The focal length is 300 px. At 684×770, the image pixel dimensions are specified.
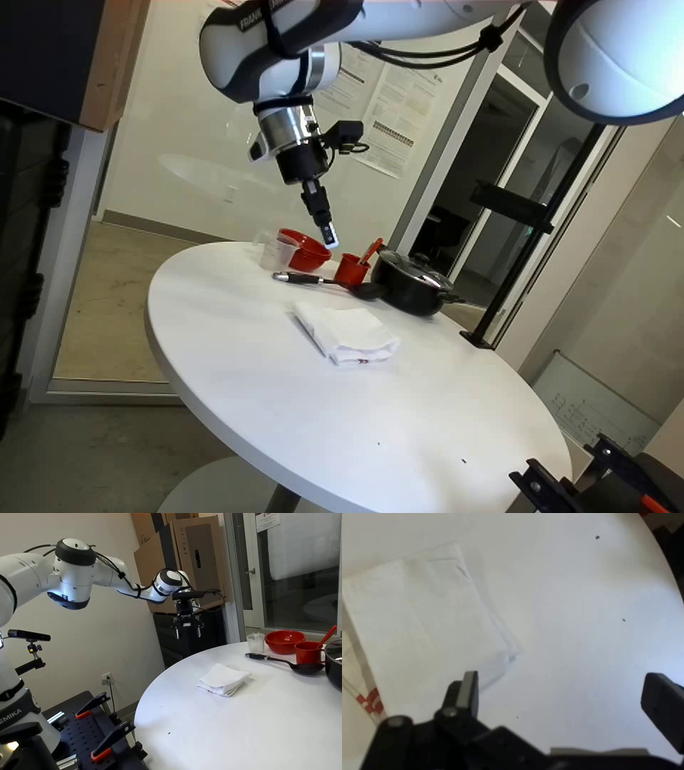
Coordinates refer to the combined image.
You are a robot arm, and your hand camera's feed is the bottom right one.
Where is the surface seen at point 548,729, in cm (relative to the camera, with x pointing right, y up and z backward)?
(4.0, -10.0, -34.4)

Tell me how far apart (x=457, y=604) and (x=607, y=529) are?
279 millimetres

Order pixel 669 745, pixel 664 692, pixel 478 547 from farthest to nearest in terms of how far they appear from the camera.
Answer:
pixel 478 547, pixel 669 745, pixel 664 692

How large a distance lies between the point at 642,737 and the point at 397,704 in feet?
0.939

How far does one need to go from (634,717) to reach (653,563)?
0.822 feet

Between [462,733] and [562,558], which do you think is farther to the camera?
[562,558]

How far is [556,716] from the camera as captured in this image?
13.83 inches

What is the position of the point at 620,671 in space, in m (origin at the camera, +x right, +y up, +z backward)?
(0.138, -0.038, -0.392)

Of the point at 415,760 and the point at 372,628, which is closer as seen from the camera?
the point at 415,760

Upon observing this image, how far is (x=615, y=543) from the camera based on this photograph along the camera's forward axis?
1.584 feet

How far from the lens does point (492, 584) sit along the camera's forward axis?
409mm

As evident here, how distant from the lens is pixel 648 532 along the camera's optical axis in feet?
1.657

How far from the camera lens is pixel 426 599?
1.242 ft

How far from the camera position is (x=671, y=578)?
0.472m

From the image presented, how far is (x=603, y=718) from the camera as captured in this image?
1.187ft

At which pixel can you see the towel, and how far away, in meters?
(428,619), 0.368 meters

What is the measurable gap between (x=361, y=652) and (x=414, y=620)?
2.78 inches

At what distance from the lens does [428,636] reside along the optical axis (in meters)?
0.358
